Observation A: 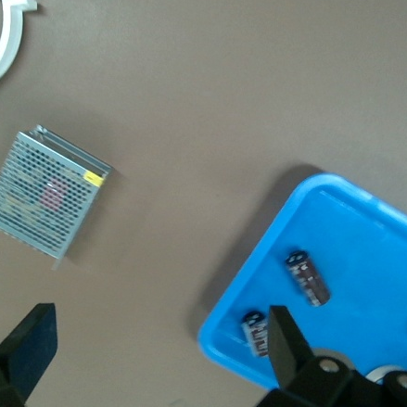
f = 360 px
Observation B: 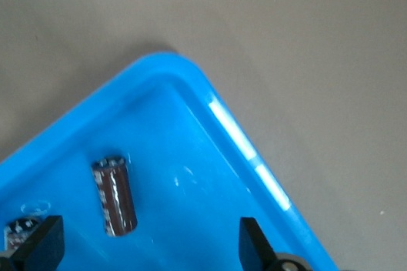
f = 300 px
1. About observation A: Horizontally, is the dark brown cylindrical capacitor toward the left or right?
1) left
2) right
2)
